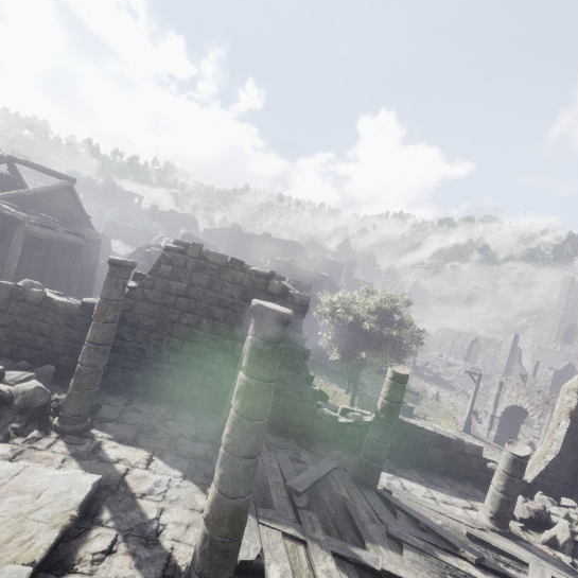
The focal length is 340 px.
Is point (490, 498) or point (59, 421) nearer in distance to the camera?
point (59, 421)

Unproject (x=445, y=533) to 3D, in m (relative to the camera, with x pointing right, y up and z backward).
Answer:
(3.31, -5.16, -7.14)

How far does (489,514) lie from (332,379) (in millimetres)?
22011

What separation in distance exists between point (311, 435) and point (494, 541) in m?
5.16

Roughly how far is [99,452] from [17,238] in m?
14.5

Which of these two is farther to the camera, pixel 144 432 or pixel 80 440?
pixel 144 432

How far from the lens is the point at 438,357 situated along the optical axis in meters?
51.3

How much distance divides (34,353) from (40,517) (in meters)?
6.76

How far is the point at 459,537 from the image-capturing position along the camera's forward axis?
757 centimetres

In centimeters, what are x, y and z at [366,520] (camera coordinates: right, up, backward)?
(156, -466, -683)

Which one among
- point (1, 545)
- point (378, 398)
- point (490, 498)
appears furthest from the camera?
point (378, 398)

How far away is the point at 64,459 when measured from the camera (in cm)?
650

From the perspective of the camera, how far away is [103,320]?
295 inches

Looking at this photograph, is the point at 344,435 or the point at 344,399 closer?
the point at 344,435

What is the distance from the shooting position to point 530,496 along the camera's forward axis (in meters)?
11.5

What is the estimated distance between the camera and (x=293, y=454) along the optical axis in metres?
9.46

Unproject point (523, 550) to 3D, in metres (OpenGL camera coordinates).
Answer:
(5.55, -6.21, -8.02)

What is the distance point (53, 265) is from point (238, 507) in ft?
76.0

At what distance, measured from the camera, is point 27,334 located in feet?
32.1

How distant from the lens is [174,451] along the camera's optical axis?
25.5 ft

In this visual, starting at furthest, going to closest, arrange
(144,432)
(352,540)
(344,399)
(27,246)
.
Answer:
(344,399) → (27,246) → (144,432) → (352,540)

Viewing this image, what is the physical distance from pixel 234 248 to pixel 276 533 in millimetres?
48969

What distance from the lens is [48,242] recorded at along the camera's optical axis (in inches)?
832
